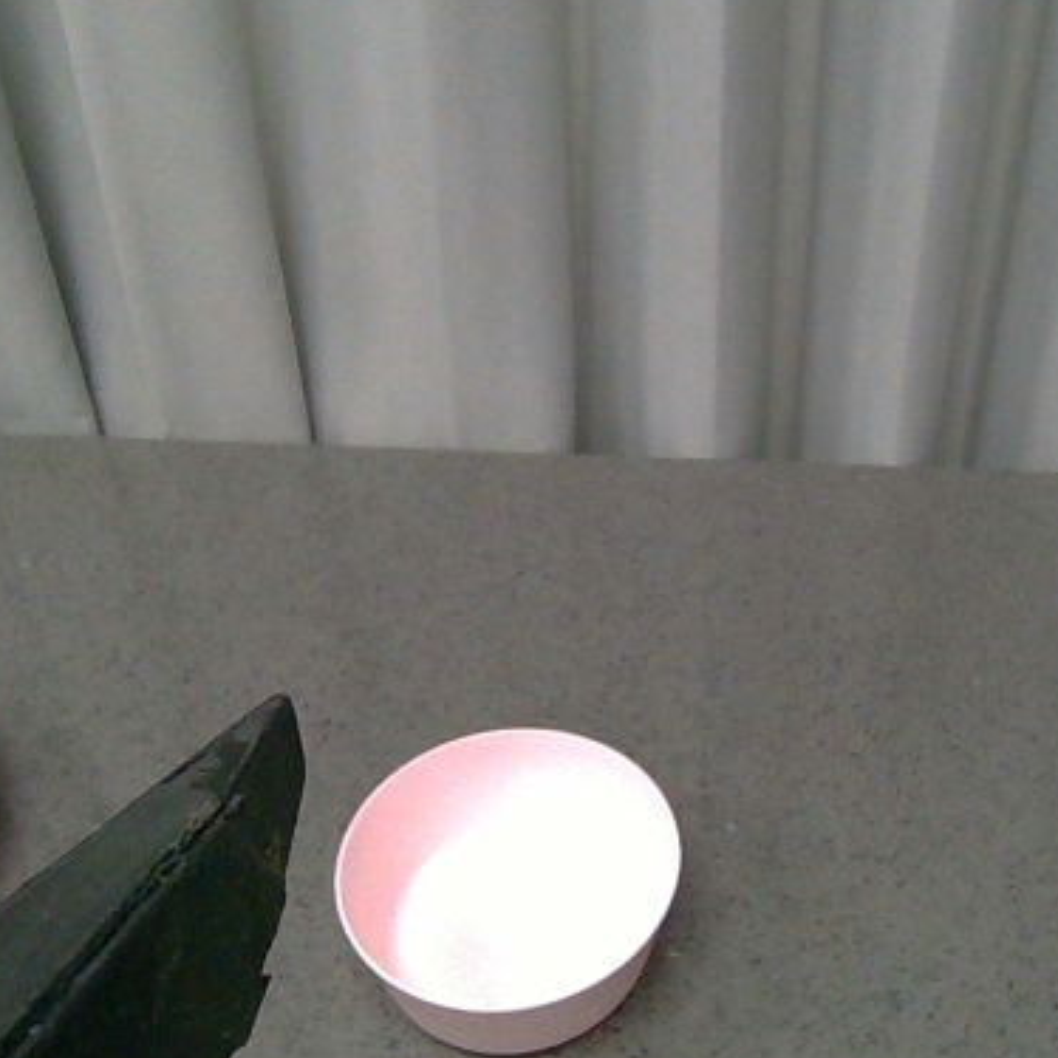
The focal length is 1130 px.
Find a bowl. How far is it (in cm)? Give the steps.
Location: (507, 875)
Edges: (387, 986), (646, 776)
Size in pixels = √((646 - 387)² + (986 - 776)²) = 333 px
True size ≈ 11.7 cm
Depth = focal length · true size / size in pixels = 1130 · 11.7 / 333 = 39.7 cm
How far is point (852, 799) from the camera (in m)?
0.473
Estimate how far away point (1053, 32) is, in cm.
62.4
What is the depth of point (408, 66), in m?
0.600
